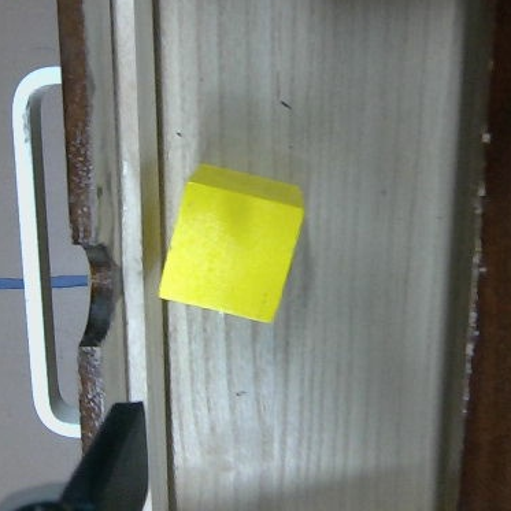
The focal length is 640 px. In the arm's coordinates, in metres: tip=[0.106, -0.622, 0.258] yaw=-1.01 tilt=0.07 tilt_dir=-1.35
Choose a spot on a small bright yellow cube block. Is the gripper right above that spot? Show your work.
Small bright yellow cube block: pixel (237, 226)
Where the gripper would land: (296, 270)
Offset right in the picture ≈ -0.026 m
Offset up in the picture ≈ 0.030 m
Picture right, in the arm's axes = (cos(yaw), sin(yaw)) = (cos(-1.01), sin(-1.01)) = (0.532, -0.847)
Picture up, in the arm's axes = (-sin(yaw), cos(yaw)) = (0.847, 0.532)
Move = offset right × picture right + offset up × picture up = -0.026 × (0.532, -0.847) + 0.030 × (0.847, 0.532) = (0.012, 0.038) m
Target = tip + move = (0.106, -0.622) + (0.012, 0.038) = (0.118, -0.584) m
Distance to move = √(0.012² + 0.038²) = 0.040 m
Lined up (within 0.02 m)? 0.040 ≥ 0.02, so no
